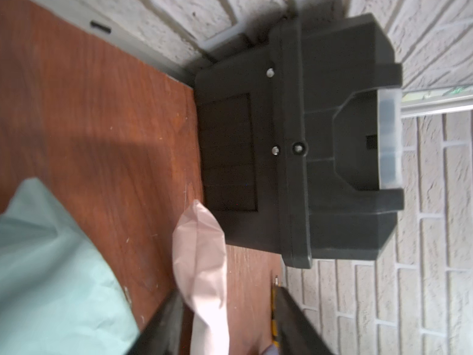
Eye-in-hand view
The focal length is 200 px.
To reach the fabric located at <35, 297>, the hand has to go left.
